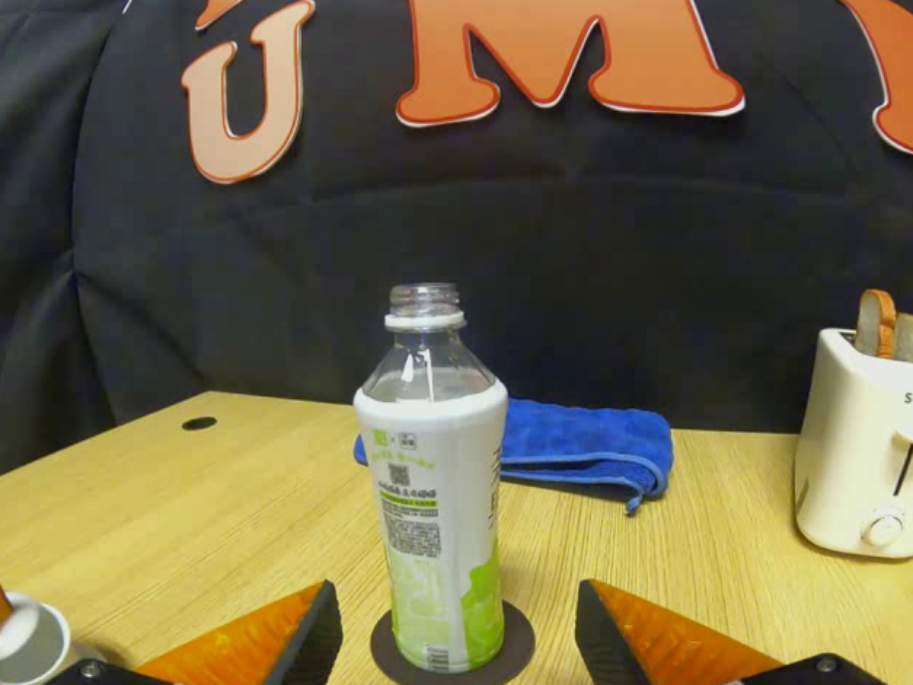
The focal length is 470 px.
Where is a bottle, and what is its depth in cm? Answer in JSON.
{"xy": [431, 397], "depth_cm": 15.0}
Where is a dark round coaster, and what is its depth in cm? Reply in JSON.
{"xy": [452, 684], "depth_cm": 19.2}
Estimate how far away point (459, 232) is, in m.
0.51
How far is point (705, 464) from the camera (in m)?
0.41
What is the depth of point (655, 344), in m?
0.47
